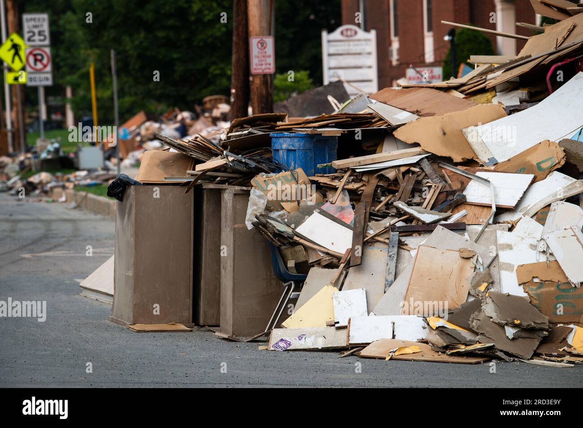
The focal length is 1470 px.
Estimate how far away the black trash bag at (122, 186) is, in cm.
1508.6
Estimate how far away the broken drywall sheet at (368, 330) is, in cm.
1292.2
